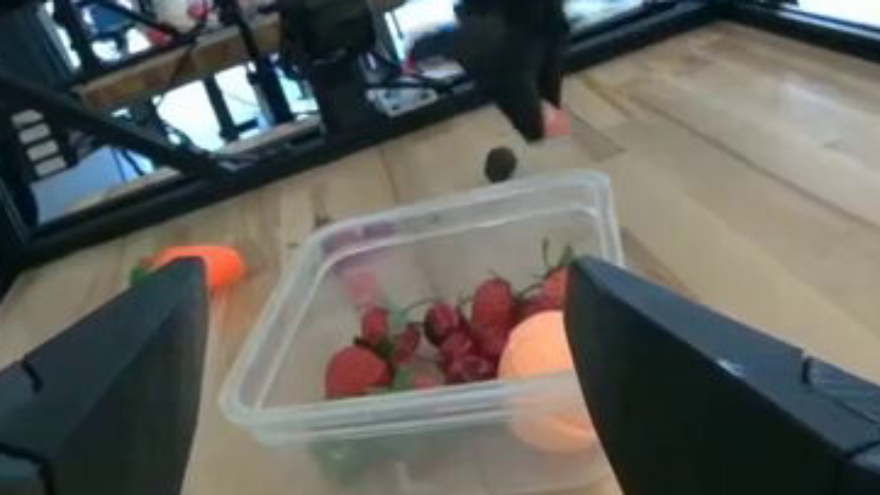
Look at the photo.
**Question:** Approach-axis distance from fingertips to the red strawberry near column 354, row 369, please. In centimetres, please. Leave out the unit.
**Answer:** 22.1

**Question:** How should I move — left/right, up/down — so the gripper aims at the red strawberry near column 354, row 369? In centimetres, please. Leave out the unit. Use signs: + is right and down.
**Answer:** (-0.1, 16.8)

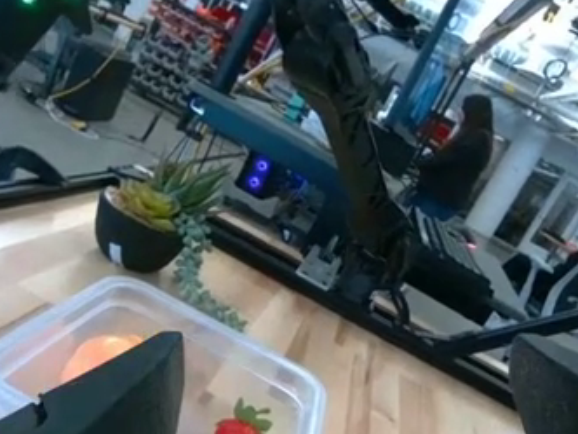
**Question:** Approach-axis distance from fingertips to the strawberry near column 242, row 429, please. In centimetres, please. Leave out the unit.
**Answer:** 20.1

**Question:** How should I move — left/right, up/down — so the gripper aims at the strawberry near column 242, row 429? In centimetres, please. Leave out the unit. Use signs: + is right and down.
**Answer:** (-4.6, 16.8)

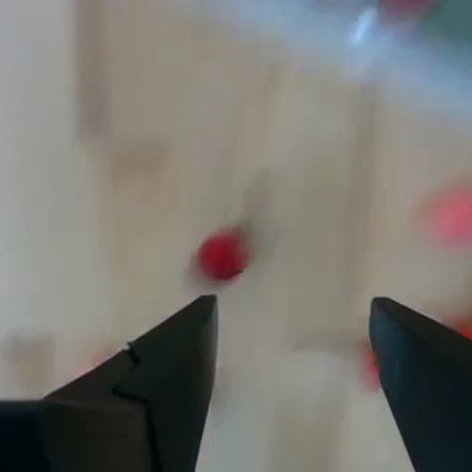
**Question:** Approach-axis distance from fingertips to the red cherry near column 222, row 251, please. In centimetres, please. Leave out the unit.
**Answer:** 9.8

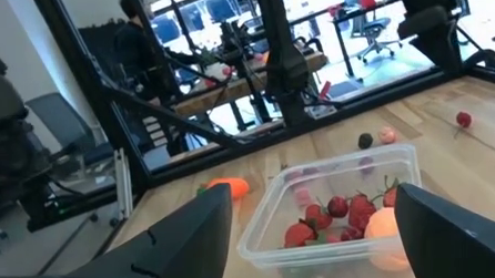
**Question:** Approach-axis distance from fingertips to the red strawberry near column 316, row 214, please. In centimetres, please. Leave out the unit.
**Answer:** 25.4

